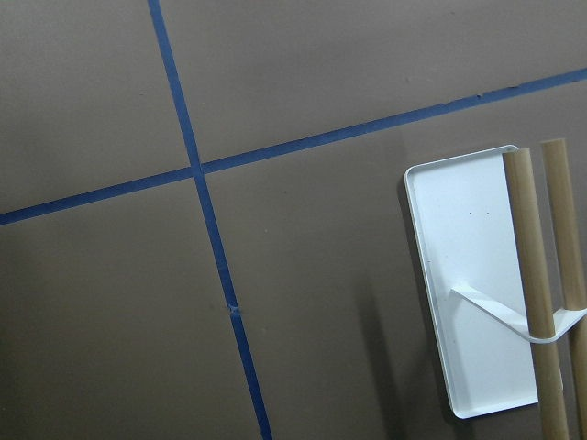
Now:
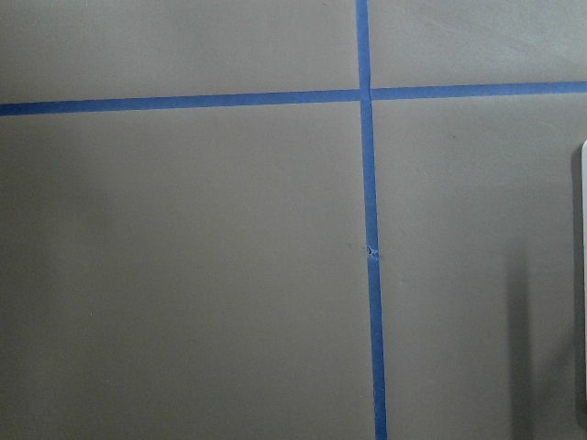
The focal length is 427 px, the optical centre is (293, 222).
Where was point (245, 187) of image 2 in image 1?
[109, 275]
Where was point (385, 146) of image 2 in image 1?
[225, 213]
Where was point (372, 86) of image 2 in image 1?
[202, 161]
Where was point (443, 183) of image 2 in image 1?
[284, 236]
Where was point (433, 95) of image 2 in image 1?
[258, 158]
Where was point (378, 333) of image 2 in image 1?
[253, 377]
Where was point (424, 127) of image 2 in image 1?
[256, 189]
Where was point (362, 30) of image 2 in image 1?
[181, 111]
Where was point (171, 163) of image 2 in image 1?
[39, 267]
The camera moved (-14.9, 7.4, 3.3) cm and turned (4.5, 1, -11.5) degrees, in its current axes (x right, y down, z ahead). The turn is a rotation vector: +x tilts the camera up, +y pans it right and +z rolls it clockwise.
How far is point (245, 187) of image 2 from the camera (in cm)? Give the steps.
Match in image 1: (109, 275)
Lens distortion: small
Corrected for the turn = (109, 275) rotated by (-4.5, -1, 11.5) degrees = (88, 270)
Disparity in x = 88 − 245 = -157 px
Pixels from centre = 88 − 293 = -205 px
Depth = (focal length × move right − pixels from centre × move ahead) ÷ disparity = (427 × (-14.9) − (-205) × 3.3) ÷ (-157) = (-6362.3 − (-676.5)) ÷ (-157) = -5685.8 ÷ (-157) = 36.2 cm
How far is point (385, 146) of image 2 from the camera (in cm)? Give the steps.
Match in image 1: (225, 213)
Lens distortion: small
Corrected for the turn = (225, 213) rotated by (-4.5, -1, 11.5) degrees = (217, 232)
Disparity in x = 217 − 385 = -168 px
Pixels from centre = 217 − 293 = -76 px
Depth = (focal length × move right − pixels from centre × move ahead) ÷ disparity = (427 × (-14.9) − (-76) × 3.3) ÷ (-168) = (-6362.3 − (-250.8)) ÷ (-168) = -6111.5 ÷ (-168) = 36.4 cm
